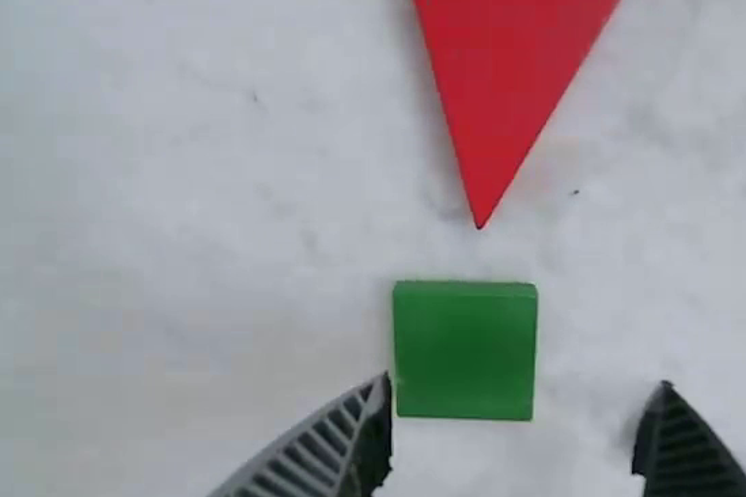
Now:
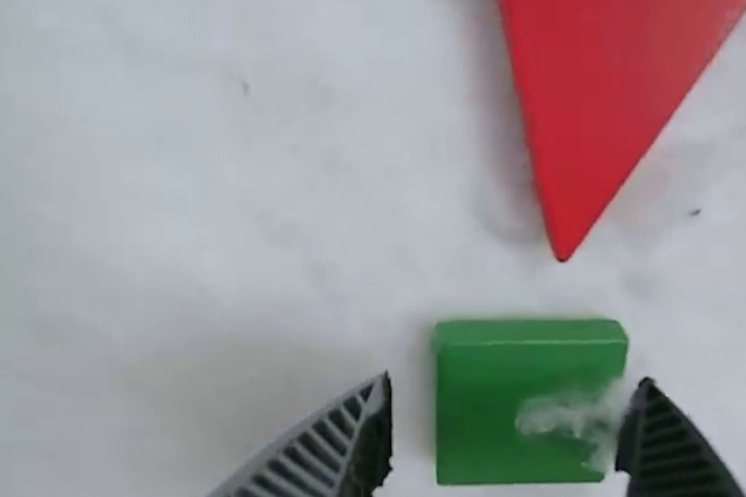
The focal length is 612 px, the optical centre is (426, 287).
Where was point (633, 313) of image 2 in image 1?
[544, 276]
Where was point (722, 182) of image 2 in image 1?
[603, 173]
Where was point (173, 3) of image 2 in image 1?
[206, 44]
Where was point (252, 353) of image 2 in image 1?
[255, 303]
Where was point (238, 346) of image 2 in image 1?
[245, 298]
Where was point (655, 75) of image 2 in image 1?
[531, 88]
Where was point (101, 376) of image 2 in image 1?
[143, 319]
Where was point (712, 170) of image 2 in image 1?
[595, 163]
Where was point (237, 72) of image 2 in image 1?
[248, 91]
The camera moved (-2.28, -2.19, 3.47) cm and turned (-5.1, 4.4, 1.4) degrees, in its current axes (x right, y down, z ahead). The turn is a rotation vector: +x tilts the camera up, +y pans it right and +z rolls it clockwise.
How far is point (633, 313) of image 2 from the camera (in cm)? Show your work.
Match in image 1: (544, 276)
Lens distortion: small
Without the rotation = (544, 276) rotated by (5.1, -4.4, -1.4) degrees = (495, 219)
Parallax in x = 495 − 633 = -138 px
Pixels from centre = 495 − 426 = 69 px
Depth = (focal length × move right − pixels from centre × move ahead) / parallax = (612 × (-2.28) − 69 × 3.47) / (-138) = (-1395.36 − 239.43) / (-138) = -1634.79 / (-138) = 11.8 cm
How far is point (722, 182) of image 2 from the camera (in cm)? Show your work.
Match in image 1: (603, 173)
Lens distortion: small
Without the rotation = (603, 173) rotated by (5.1, -4.4, -1.4) degrees = (553, 114)
Parallax in x = 553 − 722 = -169 px
Pixels from centre = 553 − 426 = 127 px
Depth = (focal length × move right − pixels from centre × move ahead) / parallax = (612 × (-2.28) − 127 × 3.47) / (-169) = (-1395.36 − 440.69) / (-169) = -1836.05 / (-169) = 10.9 cm
